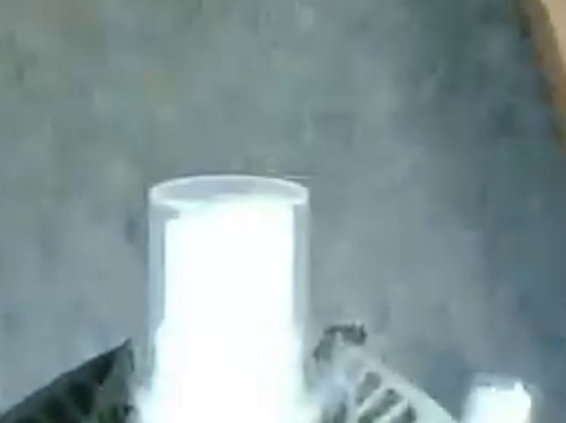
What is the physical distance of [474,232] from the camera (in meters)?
0.271

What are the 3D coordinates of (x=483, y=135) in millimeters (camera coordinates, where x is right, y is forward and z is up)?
(53, 272, 20)

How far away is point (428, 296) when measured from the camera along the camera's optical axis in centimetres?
27.1

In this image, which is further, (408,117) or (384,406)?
(408,117)

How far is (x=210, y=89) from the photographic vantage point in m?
0.281

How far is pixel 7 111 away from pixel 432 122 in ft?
0.402

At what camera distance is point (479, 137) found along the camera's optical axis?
27.2 cm

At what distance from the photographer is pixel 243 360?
0.395 feet

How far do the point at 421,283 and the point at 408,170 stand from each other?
3.0 centimetres

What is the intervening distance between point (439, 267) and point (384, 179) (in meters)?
0.028

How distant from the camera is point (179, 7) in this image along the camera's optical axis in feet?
0.931

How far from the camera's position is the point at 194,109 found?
0.924ft

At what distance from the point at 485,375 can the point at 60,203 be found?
127mm

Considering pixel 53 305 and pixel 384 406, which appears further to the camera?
pixel 53 305

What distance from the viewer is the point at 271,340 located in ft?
0.398

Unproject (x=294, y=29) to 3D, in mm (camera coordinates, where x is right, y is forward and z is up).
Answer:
(3, 279, 51)

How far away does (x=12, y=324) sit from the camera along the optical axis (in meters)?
0.285

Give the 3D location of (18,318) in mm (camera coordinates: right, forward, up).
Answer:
(-77, 285, -31)

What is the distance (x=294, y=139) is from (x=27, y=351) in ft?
0.323

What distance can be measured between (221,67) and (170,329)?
0.169m
